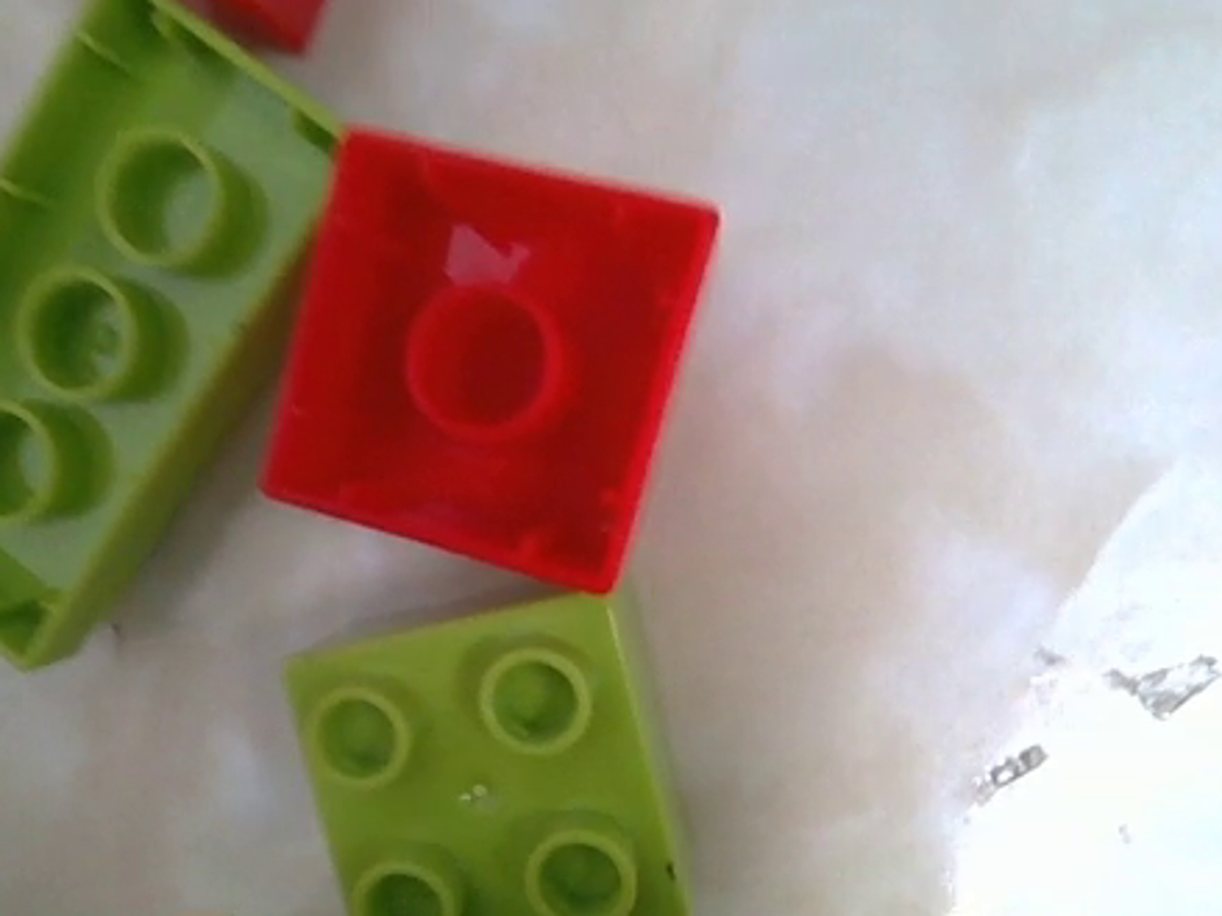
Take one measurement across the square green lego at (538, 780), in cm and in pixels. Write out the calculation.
True size ≈ 3.2 cm
Edge pixels: (325, 829), (656, 754)
Apparent size = √((656 - 325)² + (829 - 754)²) = 339 px
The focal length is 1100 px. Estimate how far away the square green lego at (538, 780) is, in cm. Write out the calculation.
Depth = focal length × true size / apparent size = 1100 × 3.2 / 339 = 10.4 cm
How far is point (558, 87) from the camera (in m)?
0.108
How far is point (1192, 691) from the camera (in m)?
0.102
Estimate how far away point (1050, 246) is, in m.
0.100
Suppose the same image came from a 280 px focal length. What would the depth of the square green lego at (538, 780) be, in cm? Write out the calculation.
Depth = focal length × true size / apparent size = 280 × 3.2 / 339 = 2.6 cm
